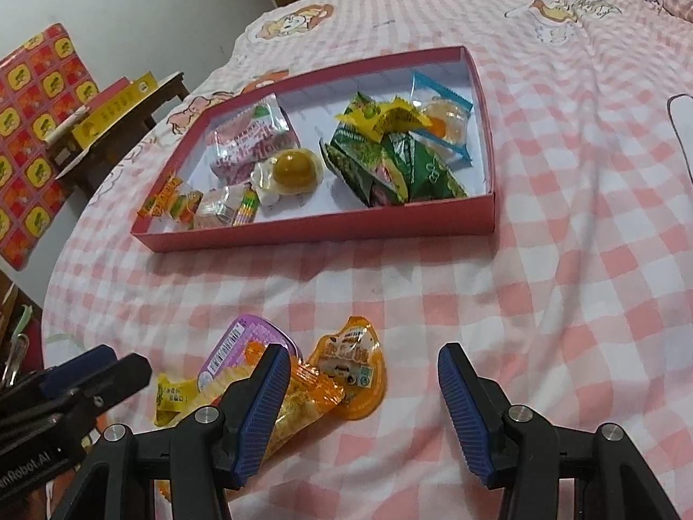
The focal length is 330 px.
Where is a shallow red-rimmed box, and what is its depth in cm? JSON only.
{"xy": [312, 97], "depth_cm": 28.6}
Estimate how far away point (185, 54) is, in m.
1.57
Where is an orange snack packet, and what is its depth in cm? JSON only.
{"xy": [348, 356], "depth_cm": 14.3}
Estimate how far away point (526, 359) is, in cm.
12.5
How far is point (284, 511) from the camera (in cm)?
11.1
